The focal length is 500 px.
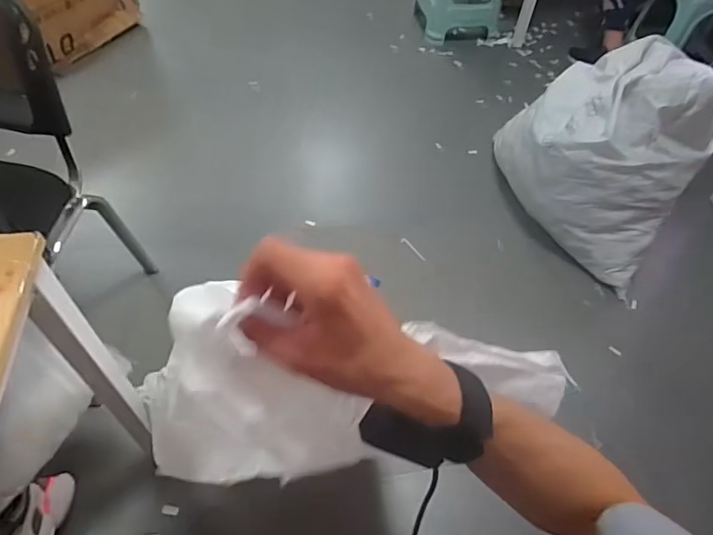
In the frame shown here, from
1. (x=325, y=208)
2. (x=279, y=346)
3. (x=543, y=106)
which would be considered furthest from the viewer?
(x=325, y=208)

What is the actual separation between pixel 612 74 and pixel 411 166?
2.552 feet

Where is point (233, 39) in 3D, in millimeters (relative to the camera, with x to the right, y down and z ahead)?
(-550, -1025, 2293)

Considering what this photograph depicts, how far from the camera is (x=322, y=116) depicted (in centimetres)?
214.1

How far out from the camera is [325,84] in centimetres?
222.0

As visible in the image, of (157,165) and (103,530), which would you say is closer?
(103,530)

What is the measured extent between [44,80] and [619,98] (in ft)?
4.76

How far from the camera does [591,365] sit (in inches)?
61.99

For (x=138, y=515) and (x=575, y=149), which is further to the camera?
(x=575, y=149)

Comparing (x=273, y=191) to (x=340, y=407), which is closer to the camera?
(x=340, y=407)

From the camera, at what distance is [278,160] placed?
2062mm

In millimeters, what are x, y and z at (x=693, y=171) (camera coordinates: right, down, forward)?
(1031, -295, 1502)

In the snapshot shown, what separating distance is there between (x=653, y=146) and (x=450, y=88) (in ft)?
3.48

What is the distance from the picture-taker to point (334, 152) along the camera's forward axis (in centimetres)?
208.2

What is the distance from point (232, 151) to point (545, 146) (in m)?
1.20

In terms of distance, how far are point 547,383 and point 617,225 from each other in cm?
113.7

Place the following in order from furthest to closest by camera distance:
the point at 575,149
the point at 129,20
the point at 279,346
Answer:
the point at 129,20, the point at 575,149, the point at 279,346

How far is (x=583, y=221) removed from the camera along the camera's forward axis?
1541mm

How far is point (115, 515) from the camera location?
3.657 feet

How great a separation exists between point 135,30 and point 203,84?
616 mm

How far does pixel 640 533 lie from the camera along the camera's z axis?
33.2cm

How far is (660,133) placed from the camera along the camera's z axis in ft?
4.75

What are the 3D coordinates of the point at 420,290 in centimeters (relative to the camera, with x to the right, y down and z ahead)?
(21.9, 7.9, 169.8)
